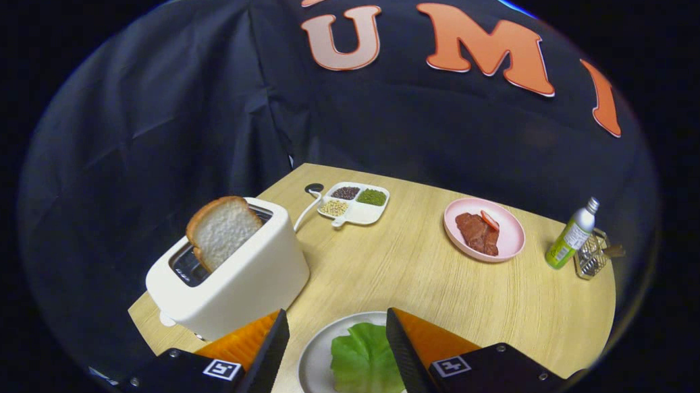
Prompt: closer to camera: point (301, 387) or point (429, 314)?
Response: point (301, 387)

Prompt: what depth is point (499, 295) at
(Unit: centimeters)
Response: 29.1

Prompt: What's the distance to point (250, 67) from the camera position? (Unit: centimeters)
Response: 77.9

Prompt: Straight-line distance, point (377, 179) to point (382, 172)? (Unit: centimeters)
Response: 18.7

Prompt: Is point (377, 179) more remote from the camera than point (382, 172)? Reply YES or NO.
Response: NO

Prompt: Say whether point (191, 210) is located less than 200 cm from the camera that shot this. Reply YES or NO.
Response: YES

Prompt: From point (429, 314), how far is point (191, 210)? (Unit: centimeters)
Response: 90.1

